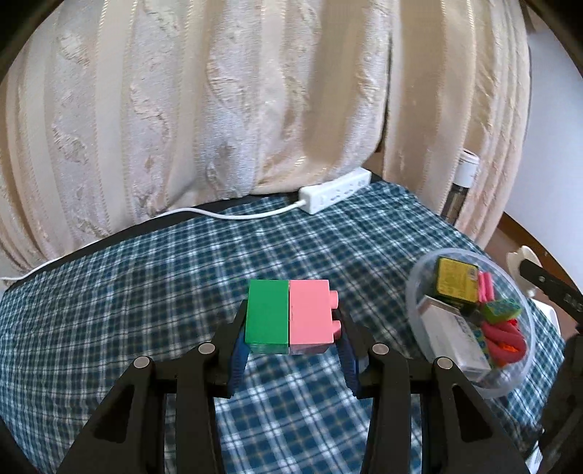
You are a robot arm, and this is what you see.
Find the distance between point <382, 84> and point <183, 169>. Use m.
Roughly 0.372 metres.
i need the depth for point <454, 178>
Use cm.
I'd estimate 49.2 centimetres.
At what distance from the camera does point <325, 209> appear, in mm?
It's 414 millimetres away.
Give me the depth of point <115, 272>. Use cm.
Close to 29.0 centimetres.
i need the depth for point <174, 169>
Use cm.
Its depth is about 33.4 centimetres.
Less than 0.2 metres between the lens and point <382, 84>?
no
